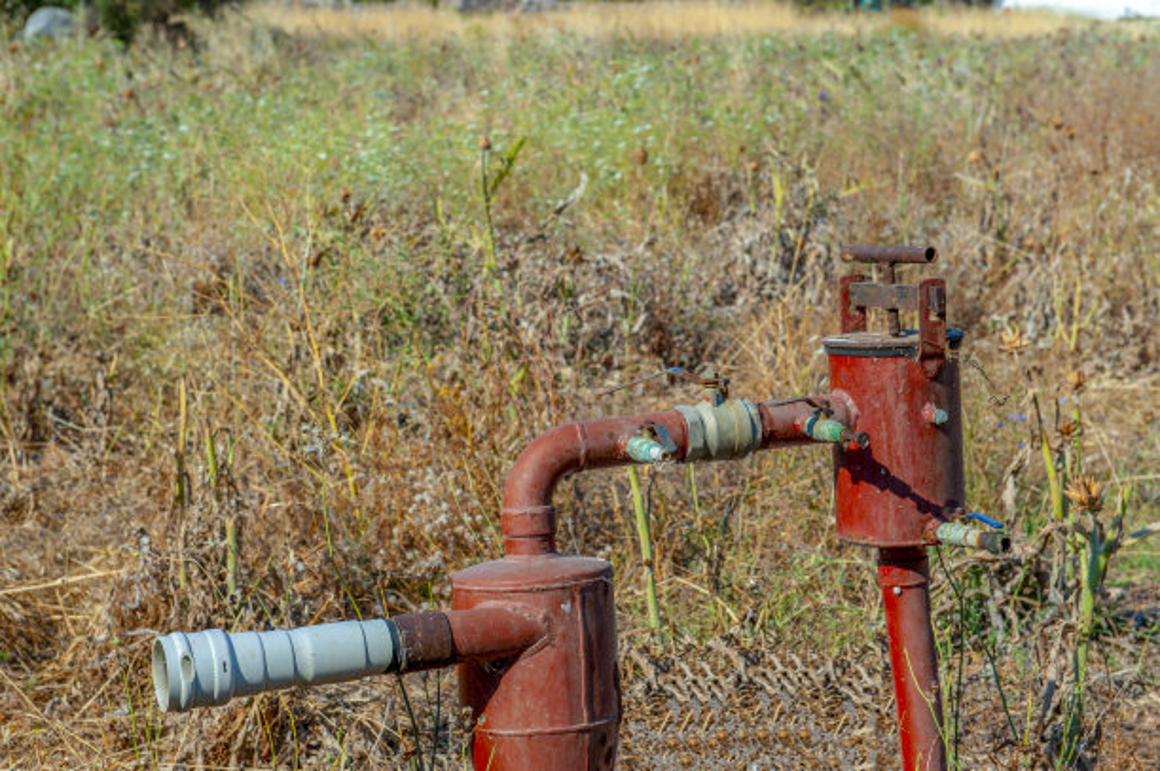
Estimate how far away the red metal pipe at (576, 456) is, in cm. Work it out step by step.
Edges: (504, 549), (681, 417)
Actual size ≈ 28.7 cm
Size in pixels = √((681 - 504)² + (549 - 417)²) = 221 px
Focal length ≈ 2720 px
Distance from the camera = focal length × actual size / size in pixels = 2720 × 28.7 / 221 = 353.2 cm
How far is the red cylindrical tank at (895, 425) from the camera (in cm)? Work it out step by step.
Edges: (889, 336), (903, 547)
Actual size ≈ 29.2 cm
Size in pixels = √((903 - 889)² + (547 - 336)²) = 211 px
Distance from the camera = focal length × actual size / size in pixels = 2720 × 29.2 / 211 = 376.4 cm
